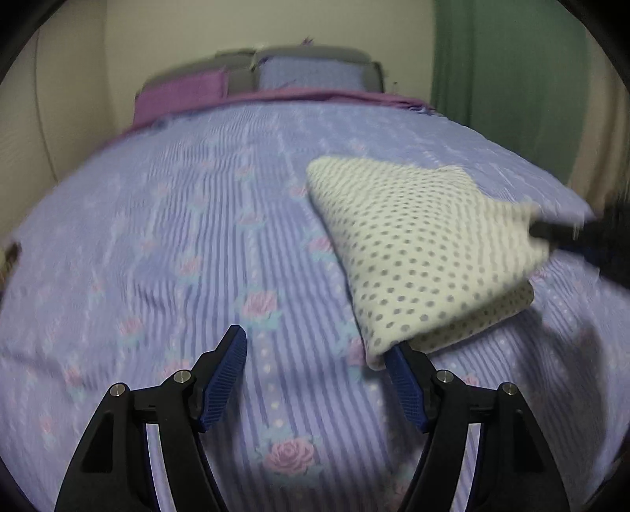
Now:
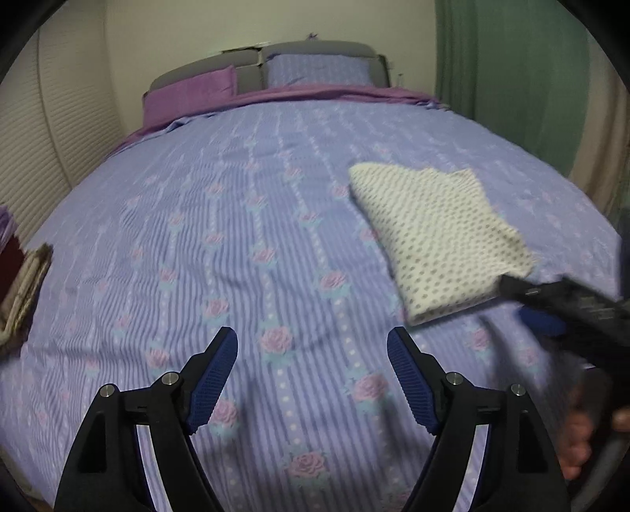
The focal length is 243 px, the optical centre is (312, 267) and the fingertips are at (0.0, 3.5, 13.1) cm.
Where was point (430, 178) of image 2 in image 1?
[411, 173]
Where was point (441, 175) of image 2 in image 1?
[426, 171]
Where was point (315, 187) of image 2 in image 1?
[270, 186]
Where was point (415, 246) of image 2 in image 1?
[381, 252]
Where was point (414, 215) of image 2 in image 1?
[383, 212]
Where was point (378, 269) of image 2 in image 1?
[329, 290]
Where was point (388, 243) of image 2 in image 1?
[345, 251]
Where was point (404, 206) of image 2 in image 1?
[370, 202]
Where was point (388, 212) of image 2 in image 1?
[347, 209]
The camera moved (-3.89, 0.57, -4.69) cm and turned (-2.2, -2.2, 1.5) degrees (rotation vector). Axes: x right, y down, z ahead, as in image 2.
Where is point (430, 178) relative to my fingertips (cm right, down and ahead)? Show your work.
In image 1: (411, 173)
Lens distortion: too large to triangulate
Depth by eye ≈ 26.1 cm
Right of the camera ≈ 14.7 cm
Down from the camera ≈ -11.0 cm
From the fingertips = (right, down, depth) − fingertips = (14.7, -11.0, 26.1) − (0.0, 3.5, 13.1) = (14.7, -14.5, 13.0) cm
If I closed now, would that point be between the fingertips? no
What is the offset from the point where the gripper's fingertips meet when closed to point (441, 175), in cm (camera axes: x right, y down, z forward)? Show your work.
In image 1: (426, 171)
Lens distortion: too large to triangulate
Depth by eye ≈ 26.5 cm
Right of the camera ≈ 16.8 cm
Down from the camera ≈ -11.8 cm
From the fingertips = (right, down, depth) − fingertips = (16.8, -11.8, 26.5) − (0.0, 3.5, 13.1) = (16.8, -15.3, 13.4) cm
If I closed now, would that point be between the fingertips? no
